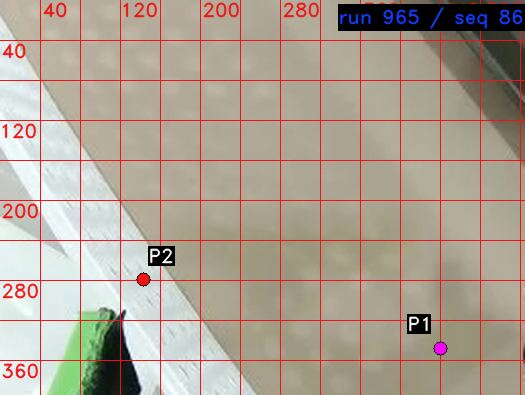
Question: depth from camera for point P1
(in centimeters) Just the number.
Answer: 24.6

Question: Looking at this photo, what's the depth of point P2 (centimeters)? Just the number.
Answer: 22.6

